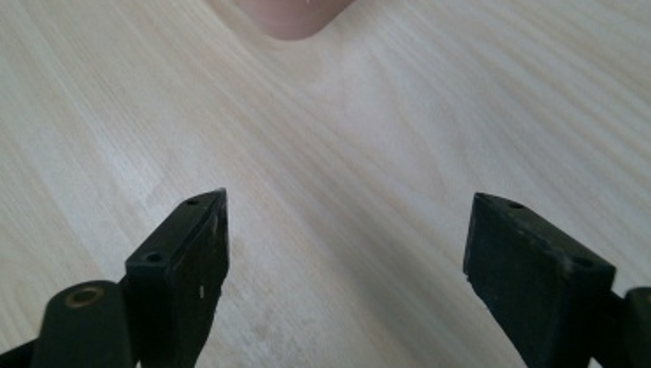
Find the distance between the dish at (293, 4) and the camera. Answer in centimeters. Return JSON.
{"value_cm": 14.8}
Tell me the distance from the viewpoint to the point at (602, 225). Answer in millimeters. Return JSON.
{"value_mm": 145}
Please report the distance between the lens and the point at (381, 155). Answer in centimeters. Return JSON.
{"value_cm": 15.8}
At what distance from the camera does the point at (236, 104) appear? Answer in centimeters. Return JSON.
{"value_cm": 16.9}
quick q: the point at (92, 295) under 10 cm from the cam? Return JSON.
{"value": true}
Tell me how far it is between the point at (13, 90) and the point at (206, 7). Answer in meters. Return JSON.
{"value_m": 0.107}
